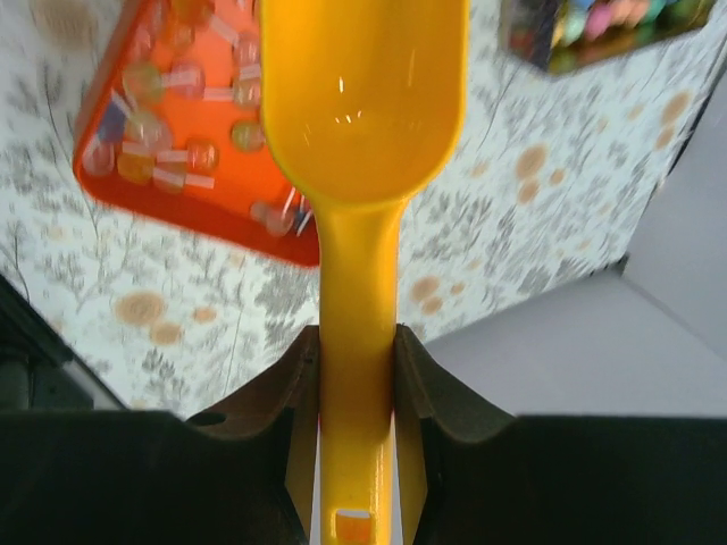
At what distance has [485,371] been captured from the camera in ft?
2.06

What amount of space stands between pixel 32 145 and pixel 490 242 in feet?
1.44

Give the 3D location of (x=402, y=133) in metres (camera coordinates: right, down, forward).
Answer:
(0.011, -0.039, 0.122)

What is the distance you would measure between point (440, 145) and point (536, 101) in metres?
0.35

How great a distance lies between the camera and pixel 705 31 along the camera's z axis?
448mm

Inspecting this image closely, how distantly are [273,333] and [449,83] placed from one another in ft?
1.27

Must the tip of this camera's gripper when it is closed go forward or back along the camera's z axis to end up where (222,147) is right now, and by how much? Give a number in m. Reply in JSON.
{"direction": "forward", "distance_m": 0.165}

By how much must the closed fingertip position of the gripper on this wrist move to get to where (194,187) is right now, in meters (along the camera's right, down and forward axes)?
(-0.121, -0.084, 0.171)

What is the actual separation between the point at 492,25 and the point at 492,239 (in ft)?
0.79

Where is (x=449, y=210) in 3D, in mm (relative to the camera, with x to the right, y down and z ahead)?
(88, -69, 461)

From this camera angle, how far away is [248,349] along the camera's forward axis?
472 mm

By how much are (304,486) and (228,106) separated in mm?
271

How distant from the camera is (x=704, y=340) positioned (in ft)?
2.12

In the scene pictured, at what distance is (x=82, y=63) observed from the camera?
25.3 cm

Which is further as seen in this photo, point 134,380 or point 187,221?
point 134,380

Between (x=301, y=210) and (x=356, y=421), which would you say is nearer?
(x=356, y=421)

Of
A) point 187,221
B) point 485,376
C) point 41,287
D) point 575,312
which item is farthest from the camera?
point 575,312

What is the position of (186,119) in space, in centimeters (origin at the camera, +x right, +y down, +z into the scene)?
(-11.6, -10.4, 29.2)

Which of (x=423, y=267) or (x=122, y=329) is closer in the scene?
(x=122, y=329)

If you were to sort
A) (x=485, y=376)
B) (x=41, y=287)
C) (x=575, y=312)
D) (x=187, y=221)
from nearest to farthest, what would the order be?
(x=187, y=221), (x=41, y=287), (x=485, y=376), (x=575, y=312)

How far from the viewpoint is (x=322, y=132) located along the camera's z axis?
12.2cm

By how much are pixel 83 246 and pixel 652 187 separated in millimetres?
669

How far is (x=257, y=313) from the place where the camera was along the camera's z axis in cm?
44.3

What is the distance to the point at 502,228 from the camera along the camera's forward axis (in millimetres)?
519

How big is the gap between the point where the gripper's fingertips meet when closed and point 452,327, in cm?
48.7

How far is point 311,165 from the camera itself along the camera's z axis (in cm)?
12.0

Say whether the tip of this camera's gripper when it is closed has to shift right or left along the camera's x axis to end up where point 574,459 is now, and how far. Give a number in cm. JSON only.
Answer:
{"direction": "right", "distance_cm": 1.7}
